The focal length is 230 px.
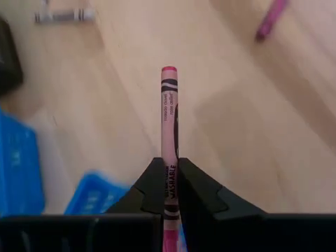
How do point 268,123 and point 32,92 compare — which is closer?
point 268,123

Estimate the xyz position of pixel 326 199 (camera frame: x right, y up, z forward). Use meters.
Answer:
(0.112, -0.052, 0.167)

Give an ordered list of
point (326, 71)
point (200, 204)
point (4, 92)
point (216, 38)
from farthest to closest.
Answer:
point (4, 92) > point (216, 38) > point (326, 71) > point (200, 204)

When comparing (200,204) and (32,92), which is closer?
(200,204)

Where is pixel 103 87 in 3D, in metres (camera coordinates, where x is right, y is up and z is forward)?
(-0.065, 0.039, 0.224)

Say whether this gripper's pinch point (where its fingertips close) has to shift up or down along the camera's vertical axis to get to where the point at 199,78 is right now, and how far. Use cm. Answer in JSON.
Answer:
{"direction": "up", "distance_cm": 6.1}

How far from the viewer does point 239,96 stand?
19.3cm

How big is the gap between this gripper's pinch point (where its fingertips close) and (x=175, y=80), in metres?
0.041

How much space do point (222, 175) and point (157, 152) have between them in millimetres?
58

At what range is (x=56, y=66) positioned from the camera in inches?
9.56

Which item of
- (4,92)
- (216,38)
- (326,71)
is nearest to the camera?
(326,71)

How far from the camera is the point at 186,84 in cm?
20.5

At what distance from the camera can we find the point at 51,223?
0.109 feet

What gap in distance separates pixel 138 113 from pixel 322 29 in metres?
0.165

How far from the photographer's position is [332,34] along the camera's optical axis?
0.609 feet

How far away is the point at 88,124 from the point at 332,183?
20.8 cm

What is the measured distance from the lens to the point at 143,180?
0.079m

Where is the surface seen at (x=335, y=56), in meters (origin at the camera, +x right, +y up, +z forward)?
(0.128, 0.053, 0.182)

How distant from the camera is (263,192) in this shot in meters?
0.177

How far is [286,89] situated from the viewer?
0.186m

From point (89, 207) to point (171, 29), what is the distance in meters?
0.175

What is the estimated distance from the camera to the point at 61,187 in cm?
21.6

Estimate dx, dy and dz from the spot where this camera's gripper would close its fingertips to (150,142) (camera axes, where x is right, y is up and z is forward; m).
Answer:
(-0.018, 0.004, 0.094)

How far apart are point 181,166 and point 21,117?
226 millimetres

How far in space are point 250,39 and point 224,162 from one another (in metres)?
0.107

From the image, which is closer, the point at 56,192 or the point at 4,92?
the point at 56,192

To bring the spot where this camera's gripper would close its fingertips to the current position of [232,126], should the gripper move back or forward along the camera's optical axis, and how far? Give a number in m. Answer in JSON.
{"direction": "forward", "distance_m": 0.081}
